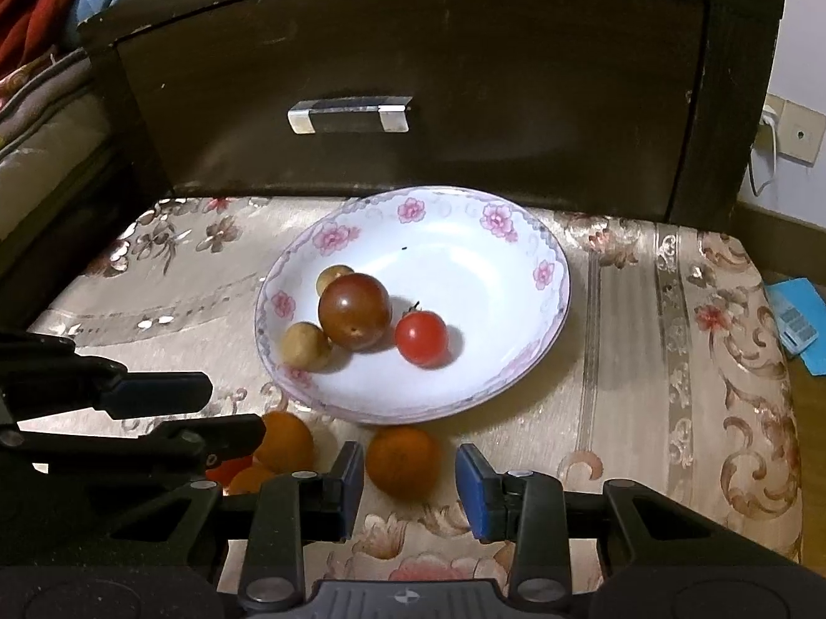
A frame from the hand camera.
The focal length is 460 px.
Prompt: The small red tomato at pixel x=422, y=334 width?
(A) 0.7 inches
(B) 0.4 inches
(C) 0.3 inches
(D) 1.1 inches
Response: (D) 1.1 inches

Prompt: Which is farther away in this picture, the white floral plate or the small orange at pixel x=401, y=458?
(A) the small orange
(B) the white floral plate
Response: (B) the white floral plate

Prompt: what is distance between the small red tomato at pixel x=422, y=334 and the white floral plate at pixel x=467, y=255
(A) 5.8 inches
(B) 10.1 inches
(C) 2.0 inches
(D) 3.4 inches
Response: (D) 3.4 inches

